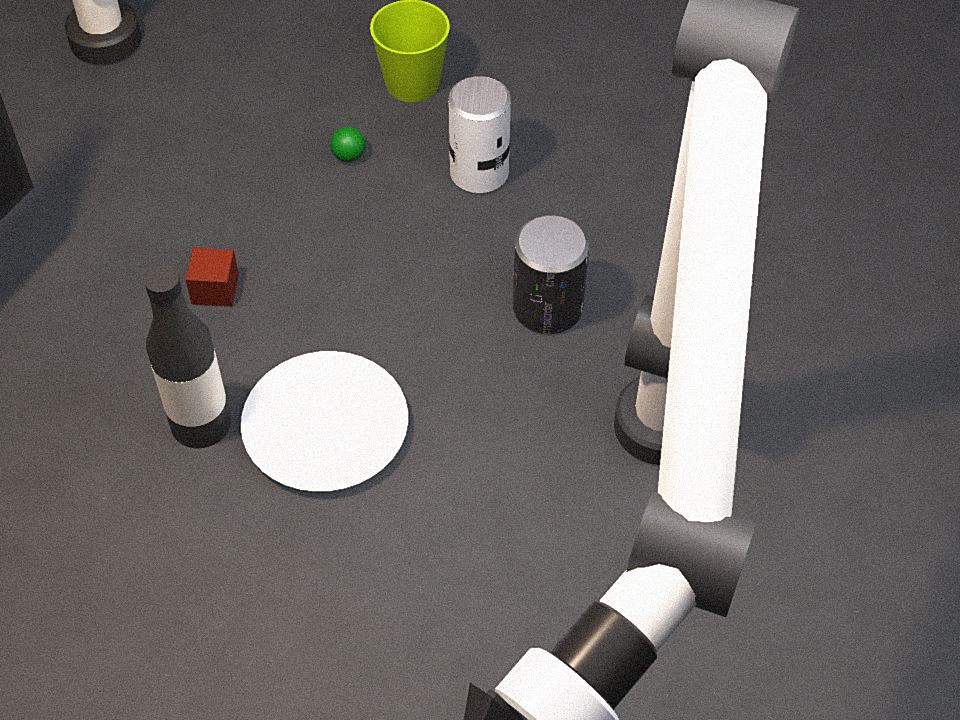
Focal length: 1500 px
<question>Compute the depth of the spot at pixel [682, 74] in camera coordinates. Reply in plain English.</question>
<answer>I'd say 1.10 metres.</answer>
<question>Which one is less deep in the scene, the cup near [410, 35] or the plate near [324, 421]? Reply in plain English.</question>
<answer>The plate is closer to the camera.</answer>
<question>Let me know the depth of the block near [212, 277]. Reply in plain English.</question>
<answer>Somewhere near 1.54 metres.</answer>
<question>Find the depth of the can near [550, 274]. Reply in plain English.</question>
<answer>Looks like 1.47 metres.</answer>
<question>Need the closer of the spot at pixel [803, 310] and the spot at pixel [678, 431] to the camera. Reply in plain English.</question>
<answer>It looks like the spot at pixel [678, 431] is nearer.</answer>
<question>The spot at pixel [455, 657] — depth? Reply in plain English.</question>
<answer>About 1.35 metres.</answer>
